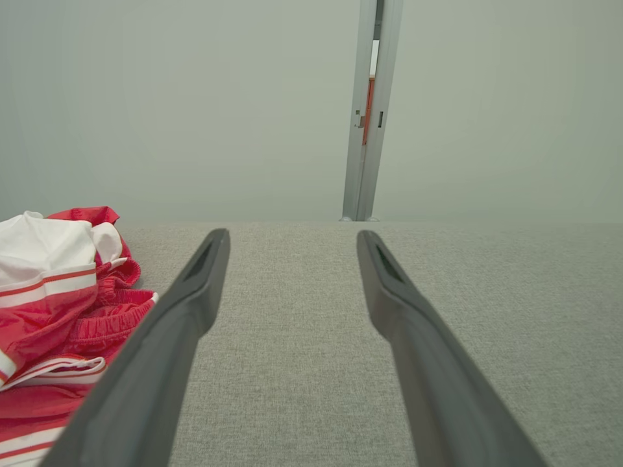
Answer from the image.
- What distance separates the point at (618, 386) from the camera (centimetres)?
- 26 cm
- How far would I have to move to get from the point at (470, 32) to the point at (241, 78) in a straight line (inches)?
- 19 in
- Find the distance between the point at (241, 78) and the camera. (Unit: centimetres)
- 64 cm
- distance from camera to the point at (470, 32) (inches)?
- 25 in
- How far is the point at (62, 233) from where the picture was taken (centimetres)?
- 25 cm
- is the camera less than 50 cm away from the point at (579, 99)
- no
